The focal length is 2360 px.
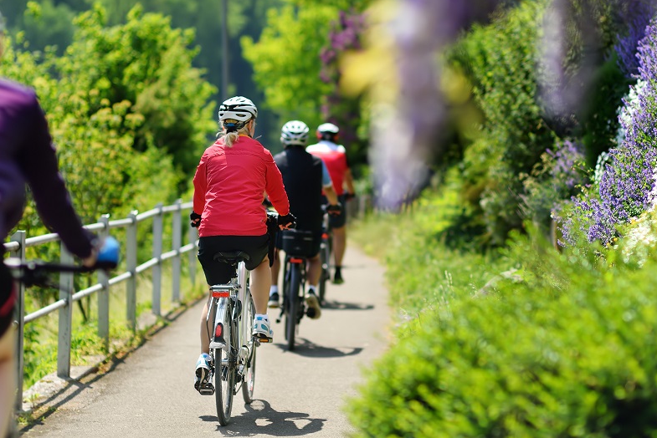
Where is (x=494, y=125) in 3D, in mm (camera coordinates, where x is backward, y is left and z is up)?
(-30364, -2137, 1203)

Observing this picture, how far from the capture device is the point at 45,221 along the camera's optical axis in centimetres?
822

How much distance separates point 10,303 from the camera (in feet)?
24.6

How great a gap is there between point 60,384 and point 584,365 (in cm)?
1107

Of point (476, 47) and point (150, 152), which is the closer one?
point (476, 47)

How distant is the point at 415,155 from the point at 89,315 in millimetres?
18816

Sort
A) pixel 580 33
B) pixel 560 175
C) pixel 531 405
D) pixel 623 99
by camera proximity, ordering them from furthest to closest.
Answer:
1. pixel 560 175
2. pixel 623 99
3. pixel 580 33
4. pixel 531 405

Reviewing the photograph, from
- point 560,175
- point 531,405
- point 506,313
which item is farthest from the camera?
point 560,175

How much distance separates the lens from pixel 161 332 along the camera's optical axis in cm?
2415

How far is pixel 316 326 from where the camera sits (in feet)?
83.6

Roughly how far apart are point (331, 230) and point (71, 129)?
4693 mm

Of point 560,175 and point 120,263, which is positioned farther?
point 120,263

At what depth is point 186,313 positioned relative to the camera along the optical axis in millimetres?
27478

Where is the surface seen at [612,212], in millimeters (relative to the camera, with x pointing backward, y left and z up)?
(-17643, -2127, 47)

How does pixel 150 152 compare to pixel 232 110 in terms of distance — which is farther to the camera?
pixel 150 152

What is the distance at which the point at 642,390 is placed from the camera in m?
7.06

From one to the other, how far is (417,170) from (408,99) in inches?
9.9

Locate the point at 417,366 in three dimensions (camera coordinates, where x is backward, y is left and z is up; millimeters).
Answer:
(-7841, -295, -492)

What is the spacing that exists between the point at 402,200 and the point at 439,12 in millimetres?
857

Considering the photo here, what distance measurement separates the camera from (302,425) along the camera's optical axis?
15.5m

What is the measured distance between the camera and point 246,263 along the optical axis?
626 inches

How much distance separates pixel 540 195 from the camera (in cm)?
2689

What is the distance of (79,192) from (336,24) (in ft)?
124
